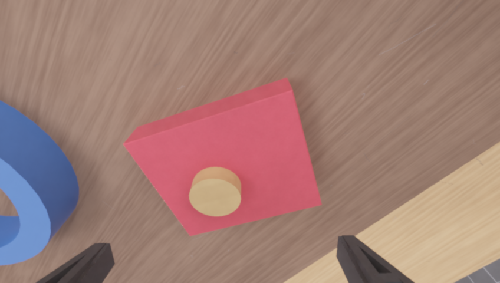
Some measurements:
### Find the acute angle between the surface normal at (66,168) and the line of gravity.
90°

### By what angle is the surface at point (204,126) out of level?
0°

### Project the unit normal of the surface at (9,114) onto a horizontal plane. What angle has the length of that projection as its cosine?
0°

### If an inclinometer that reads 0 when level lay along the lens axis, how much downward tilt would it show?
59°

